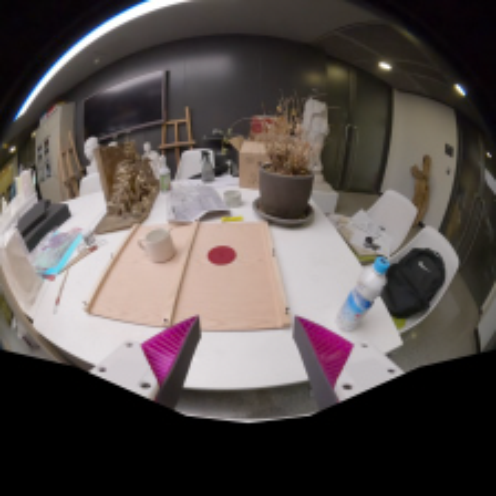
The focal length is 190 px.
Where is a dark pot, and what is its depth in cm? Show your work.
Location: (282, 198)
Edges: (260, 190), (308, 199)
Apparent size = √((308 − 260)² + (199 − 190)²) = 49 px
Physical size ≈ 19.3 cm
Depth = focal length × physical size / apparent size = 190 × 19.3 / 49 = 74.8 cm
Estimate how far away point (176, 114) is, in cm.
201.0
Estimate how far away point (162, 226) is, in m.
0.745
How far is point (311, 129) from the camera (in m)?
1.954
